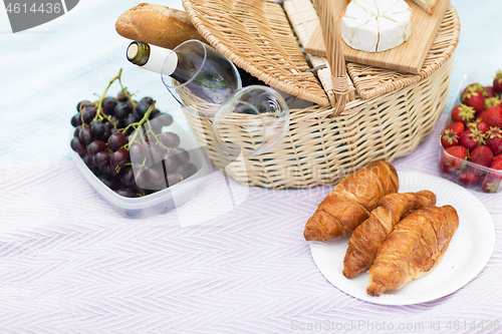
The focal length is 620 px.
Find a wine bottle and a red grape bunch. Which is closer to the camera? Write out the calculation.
Wine bottle: pixel (190, 68), depth ≈ 74.9 cm
Red grape bunch: pixel (129, 143), depth ≈ 84.3 cm
Depths: 74.9 < 84.3
Closer: wine bottle
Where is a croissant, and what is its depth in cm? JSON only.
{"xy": [351, 202], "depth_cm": 80.0}
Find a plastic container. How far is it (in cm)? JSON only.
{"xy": [159, 197], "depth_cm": 84.6}
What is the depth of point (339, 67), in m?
0.755
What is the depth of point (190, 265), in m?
0.815
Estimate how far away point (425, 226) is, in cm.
75.1
